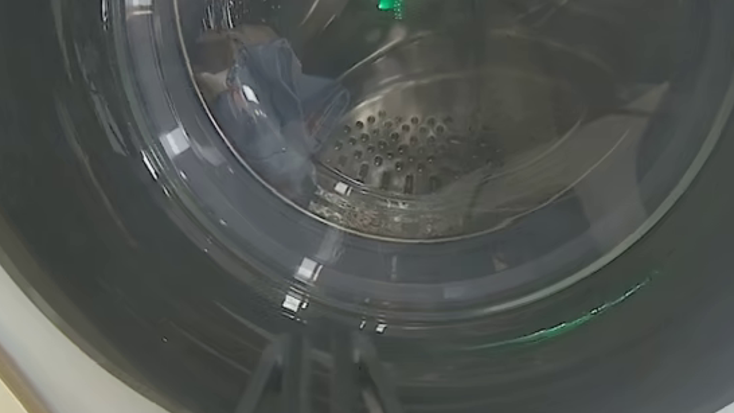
What distance separates pixel (x=416, y=182) from the camera?
1. 10 inches 2. 16 inches 3. 4 inches 4. 6 inches
2
Measure pixel (x=214, y=401) to pixel (x=492, y=222), straight line.
1. 8 inches 2. 13 inches 3. 3 inches 4. 5 inches
1
Depth reading at pixel (x=430, y=281)?
1. 16 inches 2. 28 inches
1
Can you tell how far pixel (x=488, y=27) is from the camera?
1. 7 inches 2. 15 inches 3. 21 inches 4. 10 inches
2
How far does the camera sit from pixel (x=160, y=129)?
1. 5 inches 2. 3 inches 3. 15 inches 4. 9 inches
3
